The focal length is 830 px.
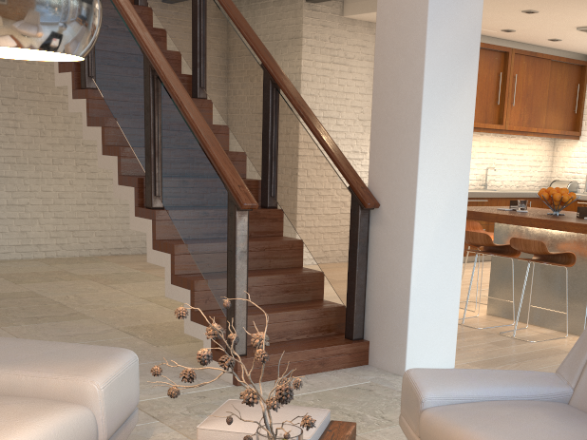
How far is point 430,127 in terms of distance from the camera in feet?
16.2

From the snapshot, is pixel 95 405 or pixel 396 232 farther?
pixel 396 232

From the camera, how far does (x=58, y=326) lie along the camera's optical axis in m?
6.17

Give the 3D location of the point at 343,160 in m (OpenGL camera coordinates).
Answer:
(0.32, 0.37, -5.41)

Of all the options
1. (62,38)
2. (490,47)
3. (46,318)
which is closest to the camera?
(62,38)

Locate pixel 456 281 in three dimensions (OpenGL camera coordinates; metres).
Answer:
(1.03, -0.39, -5.21)

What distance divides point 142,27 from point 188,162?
1032 mm

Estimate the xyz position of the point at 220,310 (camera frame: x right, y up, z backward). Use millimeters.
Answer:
(-452, -561, -5177)

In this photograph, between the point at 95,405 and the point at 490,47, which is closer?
the point at 95,405

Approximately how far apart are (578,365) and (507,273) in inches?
153

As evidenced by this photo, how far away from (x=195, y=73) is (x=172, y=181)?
5.55 ft

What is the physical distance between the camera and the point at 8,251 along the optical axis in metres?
9.45

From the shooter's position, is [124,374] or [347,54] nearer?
[124,374]

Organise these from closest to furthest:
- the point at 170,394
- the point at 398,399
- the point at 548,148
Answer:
the point at 170,394
the point at 398,399
the point at 548,148

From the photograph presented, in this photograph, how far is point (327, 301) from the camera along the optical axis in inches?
221

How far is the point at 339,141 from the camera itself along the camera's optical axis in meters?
10.0

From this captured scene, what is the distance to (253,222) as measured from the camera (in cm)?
590

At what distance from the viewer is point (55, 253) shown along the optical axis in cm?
976

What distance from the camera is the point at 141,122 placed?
567 cm

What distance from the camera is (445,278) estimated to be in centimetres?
515

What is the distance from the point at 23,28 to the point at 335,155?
3.96m

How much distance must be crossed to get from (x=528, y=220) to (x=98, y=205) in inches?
216

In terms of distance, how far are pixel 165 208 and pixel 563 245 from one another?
125 inches
